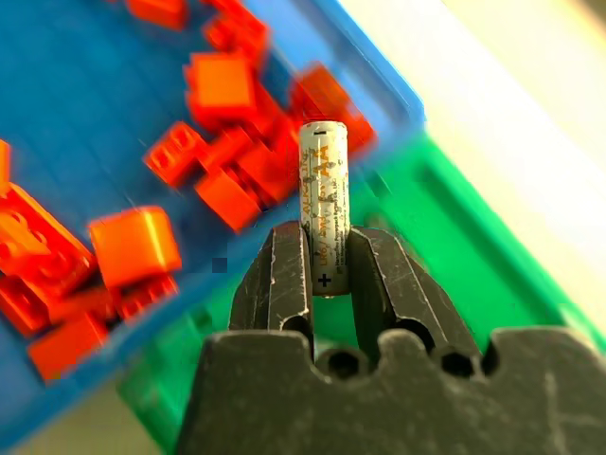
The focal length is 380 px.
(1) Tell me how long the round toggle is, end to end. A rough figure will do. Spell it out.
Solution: Not in the image.
(2) Find the batteries and give the pixel.
Solution: (323, 194)
